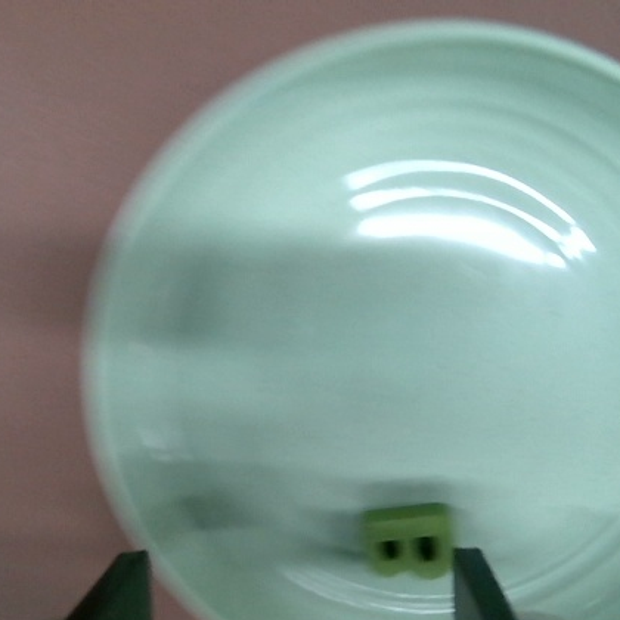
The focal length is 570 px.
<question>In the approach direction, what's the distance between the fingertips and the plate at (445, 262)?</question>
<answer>~1.7 cm.</answer>
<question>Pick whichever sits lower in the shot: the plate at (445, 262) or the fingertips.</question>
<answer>The fingertips.</answer>
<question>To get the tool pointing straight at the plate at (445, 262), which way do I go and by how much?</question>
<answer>Right 4.3 cm / up 8.7 cm.</answer>
